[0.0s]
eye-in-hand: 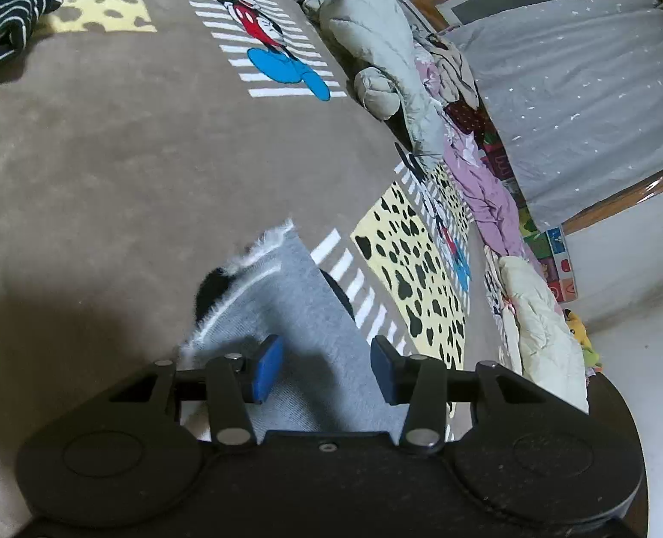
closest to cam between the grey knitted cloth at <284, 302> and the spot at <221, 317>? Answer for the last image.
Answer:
The spot at <221, 317> sits closer.
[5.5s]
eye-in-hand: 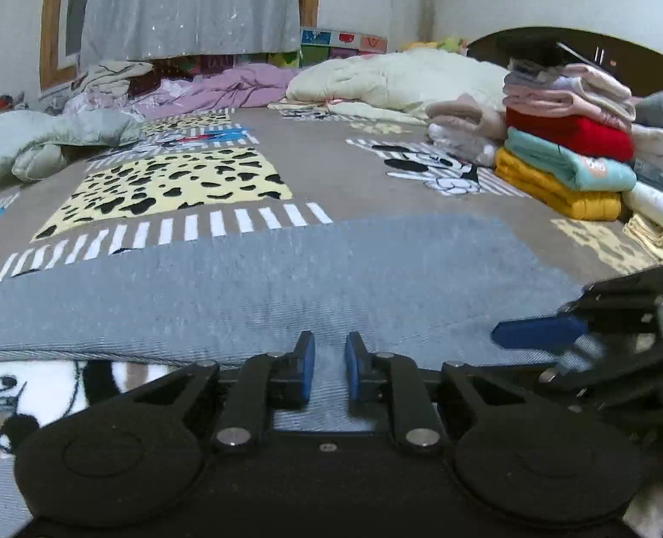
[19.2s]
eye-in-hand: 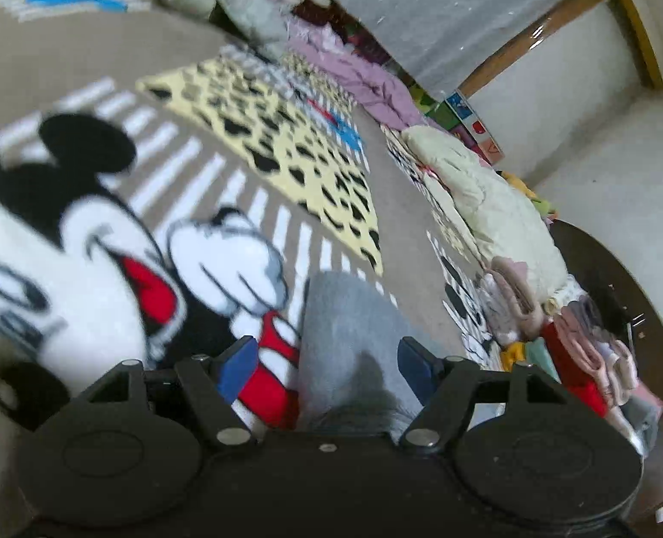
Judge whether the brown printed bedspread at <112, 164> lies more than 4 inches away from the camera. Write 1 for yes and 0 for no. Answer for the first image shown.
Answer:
1
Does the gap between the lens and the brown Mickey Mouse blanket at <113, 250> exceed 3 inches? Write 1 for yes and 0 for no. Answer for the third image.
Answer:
1
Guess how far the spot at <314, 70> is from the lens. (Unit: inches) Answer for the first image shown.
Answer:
About 17.4 inches from the camera.
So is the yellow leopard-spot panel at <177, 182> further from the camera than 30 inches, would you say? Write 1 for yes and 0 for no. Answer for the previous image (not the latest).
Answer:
0
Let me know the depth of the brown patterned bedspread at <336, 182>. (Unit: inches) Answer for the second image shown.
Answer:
Estimated at 14.1 inches.
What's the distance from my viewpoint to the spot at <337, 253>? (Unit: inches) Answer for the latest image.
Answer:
Somewhere near 10.9 inches.
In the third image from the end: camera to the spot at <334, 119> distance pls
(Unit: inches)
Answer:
I'd say 16.6 inches.
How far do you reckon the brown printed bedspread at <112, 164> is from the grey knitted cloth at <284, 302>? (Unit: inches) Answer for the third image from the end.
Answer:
It comes to 5.7 inches.
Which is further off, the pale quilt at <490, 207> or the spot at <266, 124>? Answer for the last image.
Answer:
The pale quilt at <490, 207> is further away.
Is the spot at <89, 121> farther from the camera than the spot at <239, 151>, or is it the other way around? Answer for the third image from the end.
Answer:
The spot at <239, 151> is the farther one.
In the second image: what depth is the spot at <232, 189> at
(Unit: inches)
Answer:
12.8 inches.
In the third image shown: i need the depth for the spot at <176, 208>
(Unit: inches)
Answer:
Around 6.6 inches.
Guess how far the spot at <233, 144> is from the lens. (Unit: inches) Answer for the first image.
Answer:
Close to 9.3 inches.
